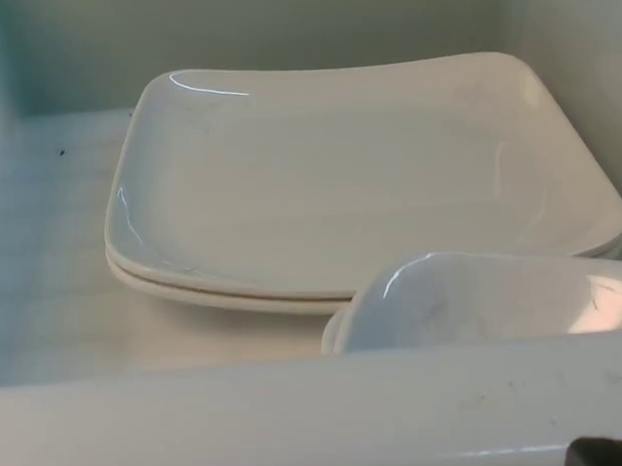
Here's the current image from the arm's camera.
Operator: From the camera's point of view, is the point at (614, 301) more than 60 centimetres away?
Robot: No
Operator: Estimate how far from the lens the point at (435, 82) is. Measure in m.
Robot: About 0.566 metres
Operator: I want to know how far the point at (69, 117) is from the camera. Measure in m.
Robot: About 0.591 metres
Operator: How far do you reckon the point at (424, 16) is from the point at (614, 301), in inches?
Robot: About 12.4 inches
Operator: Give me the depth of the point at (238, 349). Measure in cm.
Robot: About 37.8 centimetres
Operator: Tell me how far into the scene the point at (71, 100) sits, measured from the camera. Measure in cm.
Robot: About 59.7 centimetres
